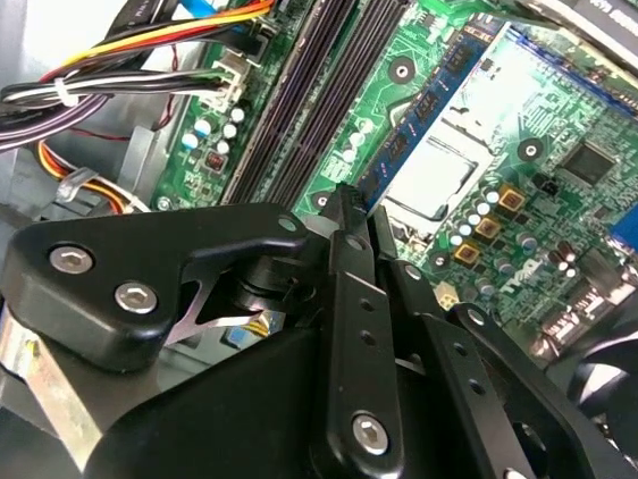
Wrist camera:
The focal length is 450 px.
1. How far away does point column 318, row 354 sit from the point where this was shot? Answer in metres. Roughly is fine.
0.08
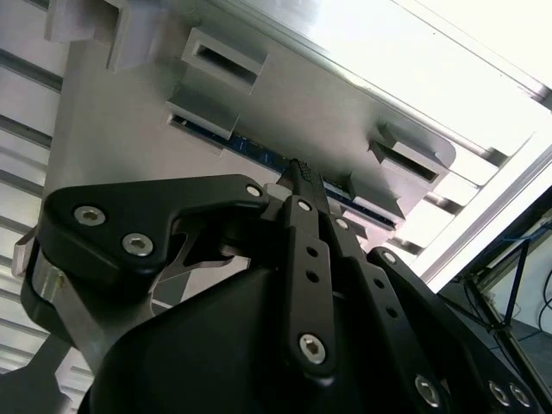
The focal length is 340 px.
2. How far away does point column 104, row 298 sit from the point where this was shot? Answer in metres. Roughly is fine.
0.07
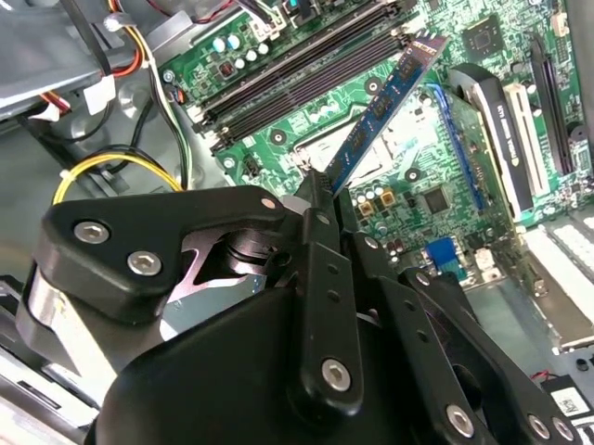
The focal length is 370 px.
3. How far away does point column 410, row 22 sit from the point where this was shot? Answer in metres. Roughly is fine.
0.22
